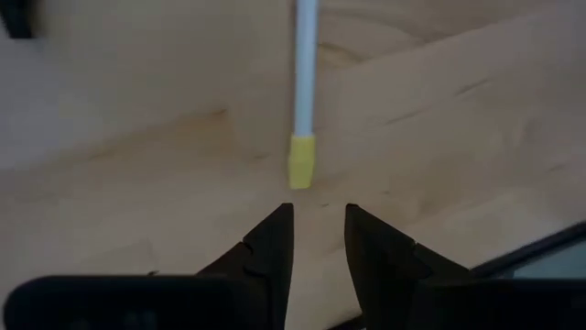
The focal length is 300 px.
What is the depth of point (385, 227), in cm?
8.3
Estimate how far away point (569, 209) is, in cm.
20.7
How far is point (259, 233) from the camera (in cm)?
7.9
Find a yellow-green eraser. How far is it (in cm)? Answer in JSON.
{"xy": [302, 152], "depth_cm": 13.6}
